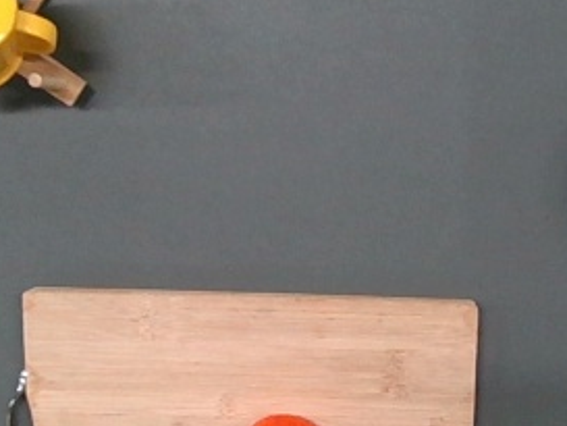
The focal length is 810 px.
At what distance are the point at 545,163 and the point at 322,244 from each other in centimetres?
16.8

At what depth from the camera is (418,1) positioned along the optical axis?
1.846 ft

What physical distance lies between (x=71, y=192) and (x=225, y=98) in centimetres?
13.3

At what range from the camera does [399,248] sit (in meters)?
0.58

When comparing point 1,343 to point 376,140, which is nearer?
point 376,140

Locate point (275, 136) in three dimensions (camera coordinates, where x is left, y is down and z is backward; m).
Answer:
(0.005, -0.054, -0.583)

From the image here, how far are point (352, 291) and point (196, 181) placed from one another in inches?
5.43

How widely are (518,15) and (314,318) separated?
0.840 feet

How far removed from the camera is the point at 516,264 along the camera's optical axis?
1.856ft

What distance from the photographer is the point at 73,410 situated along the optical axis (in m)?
0.61

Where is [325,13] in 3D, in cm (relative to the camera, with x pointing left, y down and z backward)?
(-3.0, -13.9, -57.2)

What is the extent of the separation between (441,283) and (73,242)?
0.27 meters

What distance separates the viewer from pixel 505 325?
0.57 meters

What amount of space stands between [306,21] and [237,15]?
0.159 feet

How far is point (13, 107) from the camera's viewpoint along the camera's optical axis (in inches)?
23.94

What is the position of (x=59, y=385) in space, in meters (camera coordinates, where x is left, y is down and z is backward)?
(0.166, 0.129, -0.610)

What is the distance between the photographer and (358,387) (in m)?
0.58

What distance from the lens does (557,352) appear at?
1.855ft

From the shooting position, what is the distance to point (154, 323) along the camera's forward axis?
595 millimetres

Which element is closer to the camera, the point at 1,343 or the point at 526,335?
the point at 526,335
